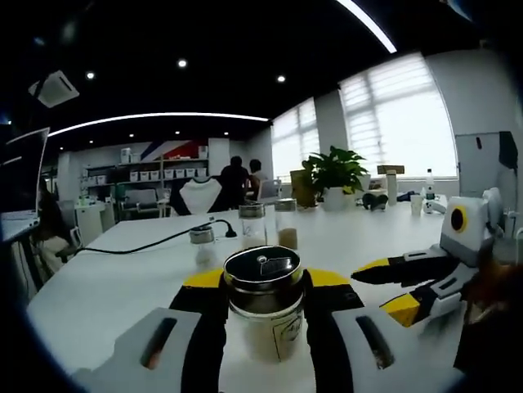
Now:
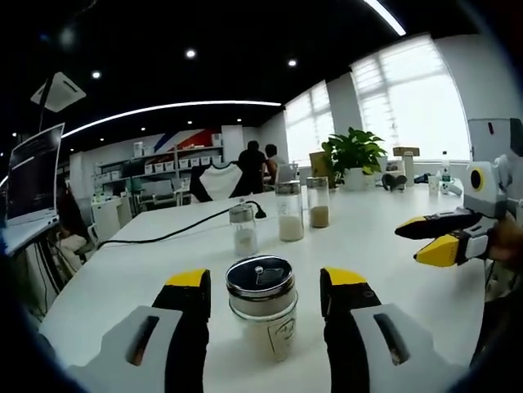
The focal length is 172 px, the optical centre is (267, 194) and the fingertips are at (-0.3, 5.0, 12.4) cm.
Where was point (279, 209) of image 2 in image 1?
[243, 230]
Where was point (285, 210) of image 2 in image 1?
[249, 232]
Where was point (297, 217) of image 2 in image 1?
[262, 239]
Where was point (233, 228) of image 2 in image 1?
[193, 248]
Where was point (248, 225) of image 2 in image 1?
[208, 246]
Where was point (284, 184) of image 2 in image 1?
[248, 207]
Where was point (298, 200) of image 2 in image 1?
[262, 223]
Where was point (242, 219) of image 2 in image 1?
[202, 240]
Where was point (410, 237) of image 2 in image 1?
[370, 282]
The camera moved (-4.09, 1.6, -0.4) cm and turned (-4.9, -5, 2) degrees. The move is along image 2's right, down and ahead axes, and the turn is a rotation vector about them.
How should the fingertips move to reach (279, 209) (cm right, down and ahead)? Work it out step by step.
In image 1: (243, 230)
Lens distortion: small
With the camera's turn undone = (243, 230) rotated by (4.9, 5, -2) degrees = (259, 215)
Disparity in x = 259 − 279 = -20 px
Pixels from centre = 259 − 267 = -8 px
Depth = (focal length × move right − pixels from centre × move ahead) / disparity = (172 × (-4.09) − (-8) × (-0.4)) / (-20) = (-703.48 − 3.2) / (-20) = -706.68 / (-20) = 35.3 cm
Right of the camera ≈ 2.5 cm
Down from the camera ≈ 2.9 cm
Offset = (right, down, depth) − fingertips = (2.5, 2.9, 35.3) − (-0.3, 5.0, 12.4) = (2.8, -2.1, 22.9) cm
Is that point where the fingertips would close? no
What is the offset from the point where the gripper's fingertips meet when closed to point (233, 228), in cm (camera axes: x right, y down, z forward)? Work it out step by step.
In image 1: (193, 248)
Lens distortion: too large to triangulate
Depth ≈ 30.0 cm
Right of the camera = (x − centre x) × depth / focal length = (233 − 267) × 30.0 / 172 = -5.9 cm
Down from the camera = (y − centre y) × depth / focal length = (228 − 194) × 30.0 / 172 = 5.9 cm
Offset = (right, down, depth) − fingertips = (-5.9, 5.9, 30.0) − (-0.3, 5.0, 12.4) = (-5.6, 0.9, 17.6) cm
Is that point where the fingertips would close? no
